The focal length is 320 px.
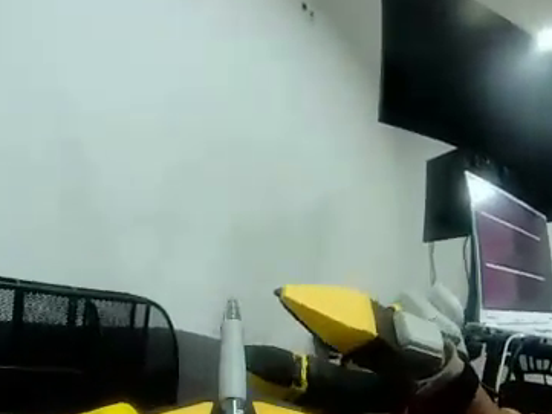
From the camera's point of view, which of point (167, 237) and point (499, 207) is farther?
point (167, 237)

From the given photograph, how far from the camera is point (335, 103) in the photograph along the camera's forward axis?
1.50 metres

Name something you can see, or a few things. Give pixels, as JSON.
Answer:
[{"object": "black wire-mesh holder", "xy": [57, 329]}]

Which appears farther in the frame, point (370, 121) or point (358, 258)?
point (370, 121)

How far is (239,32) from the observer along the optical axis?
3.405ft

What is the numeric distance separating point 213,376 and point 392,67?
55.1 centimetres

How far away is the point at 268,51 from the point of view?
3.779ft

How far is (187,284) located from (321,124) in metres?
0.93

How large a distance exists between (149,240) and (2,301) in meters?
0.50

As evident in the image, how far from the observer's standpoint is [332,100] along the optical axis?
4.871 feet

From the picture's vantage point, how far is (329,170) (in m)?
1.37

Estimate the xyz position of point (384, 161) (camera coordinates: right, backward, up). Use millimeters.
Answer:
(668, -1911, 296)

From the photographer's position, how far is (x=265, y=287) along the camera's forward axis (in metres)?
1.00

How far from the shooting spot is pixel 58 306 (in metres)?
0.25

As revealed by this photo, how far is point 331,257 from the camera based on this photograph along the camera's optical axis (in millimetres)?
1319

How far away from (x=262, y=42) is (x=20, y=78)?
0.87 m

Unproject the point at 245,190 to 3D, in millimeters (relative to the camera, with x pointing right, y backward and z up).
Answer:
(-91, -969, 51)

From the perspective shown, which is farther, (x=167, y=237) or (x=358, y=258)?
(x=358, y=258)
